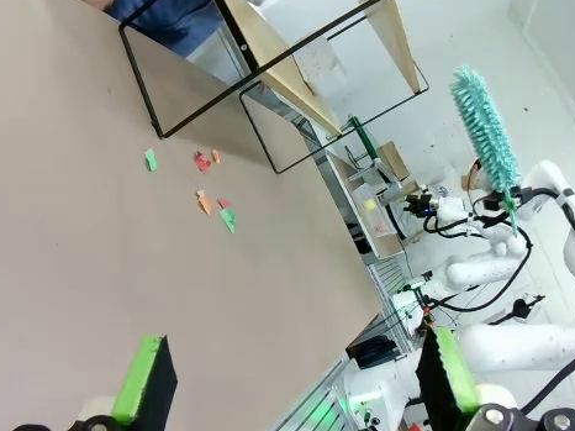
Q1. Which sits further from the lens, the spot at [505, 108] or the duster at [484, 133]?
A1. the spot at [505, 108]

